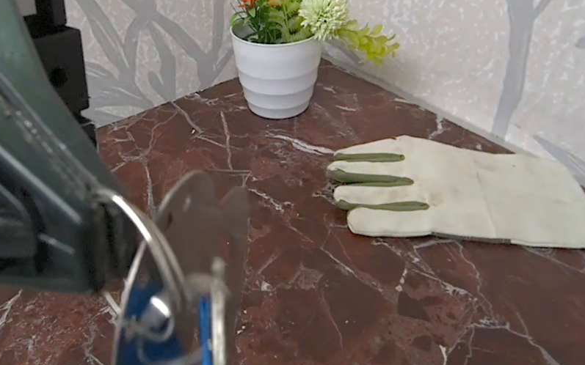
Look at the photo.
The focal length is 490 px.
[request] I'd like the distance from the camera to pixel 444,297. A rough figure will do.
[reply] About 0.49m.
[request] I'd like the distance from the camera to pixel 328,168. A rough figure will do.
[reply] About 0.60m.
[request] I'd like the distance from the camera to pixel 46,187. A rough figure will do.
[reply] About 0.07m.
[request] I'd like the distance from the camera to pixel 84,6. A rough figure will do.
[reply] About 0.67m.
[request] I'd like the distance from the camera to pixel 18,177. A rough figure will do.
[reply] About 0.07m.
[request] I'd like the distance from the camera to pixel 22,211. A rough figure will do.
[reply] About 0.08m.
